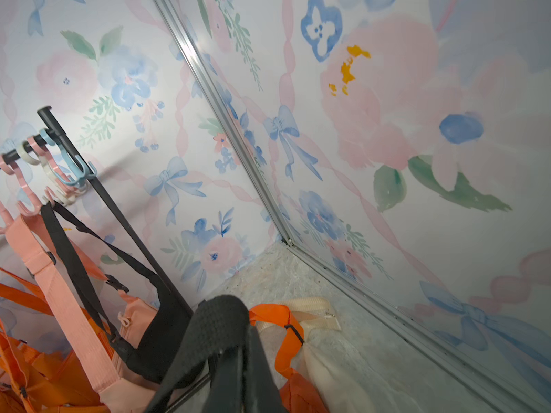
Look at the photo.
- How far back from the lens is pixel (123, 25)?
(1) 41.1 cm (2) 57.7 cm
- 2
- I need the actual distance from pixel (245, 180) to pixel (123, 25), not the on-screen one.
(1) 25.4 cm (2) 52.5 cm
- 2
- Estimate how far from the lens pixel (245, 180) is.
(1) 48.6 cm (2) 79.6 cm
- 2
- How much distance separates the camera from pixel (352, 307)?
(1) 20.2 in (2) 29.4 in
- 1
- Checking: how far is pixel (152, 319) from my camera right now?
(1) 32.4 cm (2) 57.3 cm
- 2
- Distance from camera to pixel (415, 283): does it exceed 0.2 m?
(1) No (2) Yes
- 2
